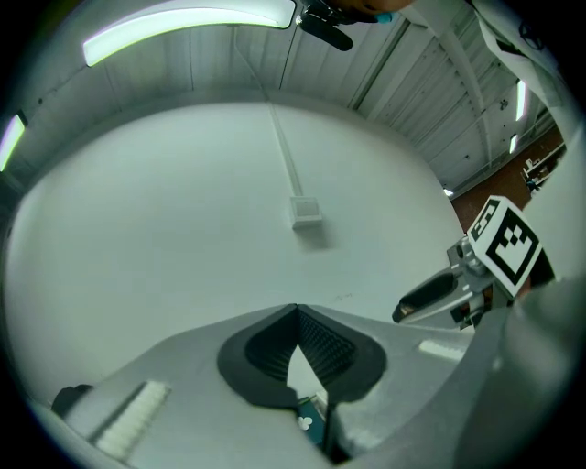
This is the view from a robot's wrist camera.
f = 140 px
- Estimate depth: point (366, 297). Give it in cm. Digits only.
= 37.7
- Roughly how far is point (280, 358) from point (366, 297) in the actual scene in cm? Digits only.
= 39.7
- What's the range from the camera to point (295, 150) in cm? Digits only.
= 51.7
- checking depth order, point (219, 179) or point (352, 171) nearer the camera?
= point (219, 179)
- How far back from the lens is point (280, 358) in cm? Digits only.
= 7.4
